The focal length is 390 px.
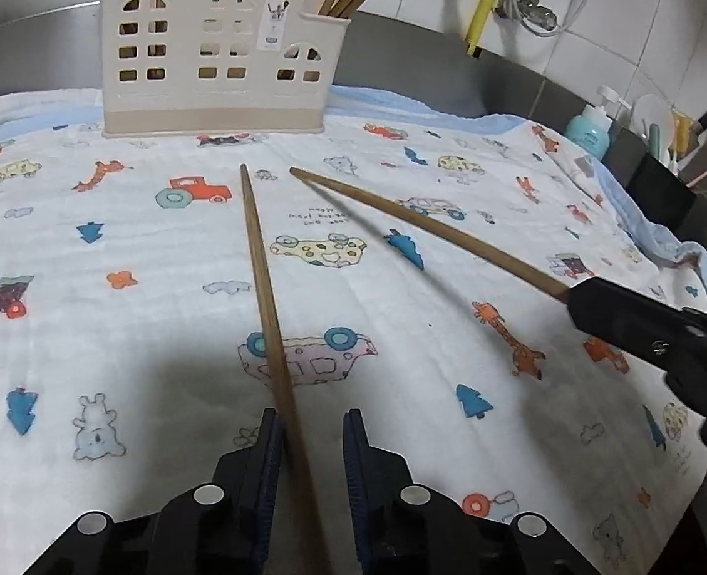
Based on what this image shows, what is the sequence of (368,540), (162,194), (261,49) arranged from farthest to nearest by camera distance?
(261,49)
(162,194)
(368,540)

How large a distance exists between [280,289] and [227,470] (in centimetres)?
10.3

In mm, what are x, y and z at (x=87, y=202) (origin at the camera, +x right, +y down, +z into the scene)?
(-155, -55, 186)

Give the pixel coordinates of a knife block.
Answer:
(684, 180)

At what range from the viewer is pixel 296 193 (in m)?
0.237

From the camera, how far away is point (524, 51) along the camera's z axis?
512 mm

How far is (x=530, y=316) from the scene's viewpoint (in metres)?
0.213

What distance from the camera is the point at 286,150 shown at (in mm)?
279

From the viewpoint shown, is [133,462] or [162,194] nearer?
[133,462]

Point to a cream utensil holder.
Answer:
(211, 53)

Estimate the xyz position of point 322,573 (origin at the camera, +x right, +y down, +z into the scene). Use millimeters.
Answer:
(-7, 87, 94)

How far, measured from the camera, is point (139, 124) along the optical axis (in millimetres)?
252

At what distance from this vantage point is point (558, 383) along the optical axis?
0.591 ft

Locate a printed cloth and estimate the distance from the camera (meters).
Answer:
[58, 269], 0.147 meters

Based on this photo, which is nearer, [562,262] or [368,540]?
[368,540]

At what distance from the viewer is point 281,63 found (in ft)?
0.860

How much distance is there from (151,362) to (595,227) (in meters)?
0.439

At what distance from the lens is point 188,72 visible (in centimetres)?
23.8

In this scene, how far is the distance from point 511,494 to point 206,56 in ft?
1.057

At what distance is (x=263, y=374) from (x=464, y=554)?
4.01 inches

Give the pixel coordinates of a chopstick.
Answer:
[273, 318]
